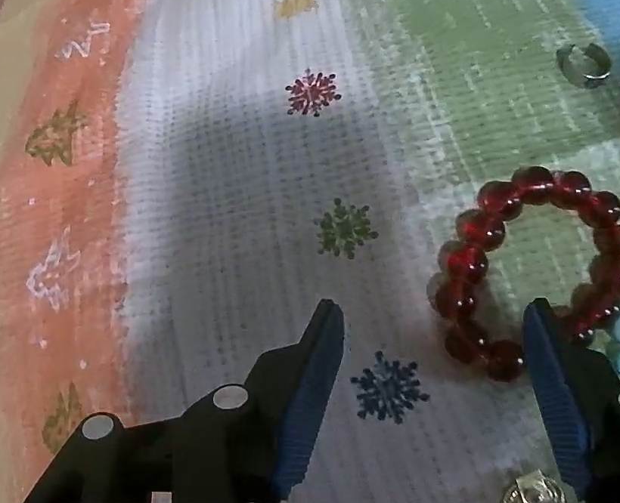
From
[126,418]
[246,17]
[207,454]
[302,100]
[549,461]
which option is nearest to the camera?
[207,454]

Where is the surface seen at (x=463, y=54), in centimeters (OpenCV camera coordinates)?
(6.2, -8.2, 17.3)

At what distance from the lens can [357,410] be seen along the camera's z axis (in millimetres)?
139

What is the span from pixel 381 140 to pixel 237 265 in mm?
70

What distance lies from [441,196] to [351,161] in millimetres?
36

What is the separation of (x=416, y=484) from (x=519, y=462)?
0.032 meters

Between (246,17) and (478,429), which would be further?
(246,17)

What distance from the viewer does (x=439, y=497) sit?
12.5cm

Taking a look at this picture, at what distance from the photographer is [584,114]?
0.152 m

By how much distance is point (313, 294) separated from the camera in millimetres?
155

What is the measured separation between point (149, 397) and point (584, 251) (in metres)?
0.161

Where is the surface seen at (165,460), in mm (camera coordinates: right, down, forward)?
(-29, 38, 78)

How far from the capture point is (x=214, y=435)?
7.7cm

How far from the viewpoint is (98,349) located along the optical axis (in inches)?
6.59

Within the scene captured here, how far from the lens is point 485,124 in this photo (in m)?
0.161

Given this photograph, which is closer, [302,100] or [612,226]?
[612,226]

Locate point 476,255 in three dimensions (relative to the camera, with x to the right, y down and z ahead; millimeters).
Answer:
(54, 2, 144)

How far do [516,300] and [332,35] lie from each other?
13.7cm

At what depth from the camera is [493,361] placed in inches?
5.19

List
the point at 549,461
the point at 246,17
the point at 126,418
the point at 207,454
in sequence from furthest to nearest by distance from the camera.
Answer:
1. the point at 246,17
2. the point at 126,418
3. the point at 549,461
4. the point at 207,454

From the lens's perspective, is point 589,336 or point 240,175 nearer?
point 589,336

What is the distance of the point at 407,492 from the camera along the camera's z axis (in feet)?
0.418

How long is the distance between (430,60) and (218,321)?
0.132 meters
